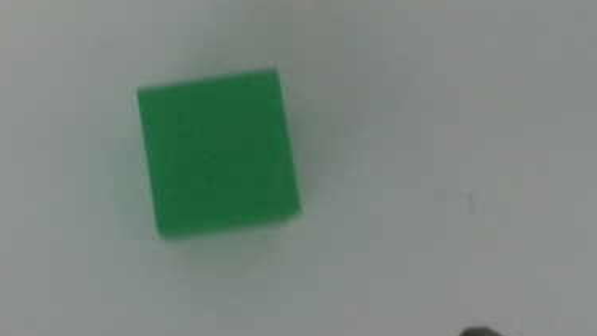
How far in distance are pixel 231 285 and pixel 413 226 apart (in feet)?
0.26

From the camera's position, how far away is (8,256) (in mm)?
285

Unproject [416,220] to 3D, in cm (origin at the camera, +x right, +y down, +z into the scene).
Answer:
(4.8, 2.2, 30.4)

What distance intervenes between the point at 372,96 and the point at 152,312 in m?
0.13

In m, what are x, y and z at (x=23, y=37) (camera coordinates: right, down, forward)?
(-0.117, -0.056, 0.303)

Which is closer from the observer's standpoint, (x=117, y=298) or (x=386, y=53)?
(x=117, y=298)

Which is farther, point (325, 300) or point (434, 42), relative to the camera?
point (434, 42)

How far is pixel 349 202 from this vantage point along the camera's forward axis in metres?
0.30

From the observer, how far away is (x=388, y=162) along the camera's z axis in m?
0.31

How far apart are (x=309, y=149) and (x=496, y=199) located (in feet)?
0.26

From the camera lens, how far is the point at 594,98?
32.0 centimetres

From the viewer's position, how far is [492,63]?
319 millimetres

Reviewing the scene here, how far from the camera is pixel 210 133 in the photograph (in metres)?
0.25

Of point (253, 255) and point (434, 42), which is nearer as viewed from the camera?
point (253, 255)

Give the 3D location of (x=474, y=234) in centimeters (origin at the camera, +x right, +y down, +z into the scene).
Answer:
(7.2, 2.7, 30.5)

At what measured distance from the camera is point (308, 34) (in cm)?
31.5

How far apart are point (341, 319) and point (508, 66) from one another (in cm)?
12.8

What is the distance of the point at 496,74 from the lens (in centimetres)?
31.8

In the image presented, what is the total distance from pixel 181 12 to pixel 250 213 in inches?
4.22

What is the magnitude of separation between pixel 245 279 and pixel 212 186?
0.188 feet

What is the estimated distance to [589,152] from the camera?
315 millimetres
